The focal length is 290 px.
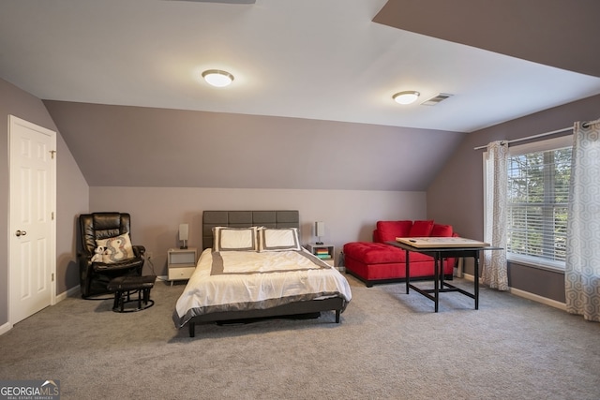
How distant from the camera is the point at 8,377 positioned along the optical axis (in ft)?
7.04

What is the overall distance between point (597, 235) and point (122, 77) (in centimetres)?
534

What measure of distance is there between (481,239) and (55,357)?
5.60 meters

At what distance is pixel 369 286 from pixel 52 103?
4.96 m

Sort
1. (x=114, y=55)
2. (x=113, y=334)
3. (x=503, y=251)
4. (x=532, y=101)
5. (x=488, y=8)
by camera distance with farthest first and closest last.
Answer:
1. (x=503, y=251)
2. (x=532, y=101)
3. (x=113, y=334)
4. (x=114, y=55)
5. (x=488, y=8)

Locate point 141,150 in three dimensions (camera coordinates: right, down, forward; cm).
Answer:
(-239, -75, 432)

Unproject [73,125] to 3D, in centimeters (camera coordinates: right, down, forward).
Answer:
(-303, -99, 384)

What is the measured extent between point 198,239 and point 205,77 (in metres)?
3.08

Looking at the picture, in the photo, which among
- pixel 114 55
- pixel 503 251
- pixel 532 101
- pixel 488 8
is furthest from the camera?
pixel 503 251

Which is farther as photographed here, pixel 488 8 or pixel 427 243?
pixel 427 243

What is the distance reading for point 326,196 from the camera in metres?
5.60

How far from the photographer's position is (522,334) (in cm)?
288

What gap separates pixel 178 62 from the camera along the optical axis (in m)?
2.52

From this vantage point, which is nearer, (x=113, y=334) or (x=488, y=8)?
(x=488, y=8)

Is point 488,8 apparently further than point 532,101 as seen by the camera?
No

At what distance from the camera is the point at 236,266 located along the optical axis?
3418 mm

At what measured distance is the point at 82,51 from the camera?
2350 millimetres

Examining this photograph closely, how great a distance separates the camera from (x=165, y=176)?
475cm

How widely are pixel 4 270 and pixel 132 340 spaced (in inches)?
59.5

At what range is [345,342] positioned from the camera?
2711 mm

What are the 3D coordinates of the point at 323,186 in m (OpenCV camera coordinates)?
(0.46, -0.25, 5.53)

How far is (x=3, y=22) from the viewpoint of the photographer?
200 centimetres

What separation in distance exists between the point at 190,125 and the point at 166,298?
2.43m
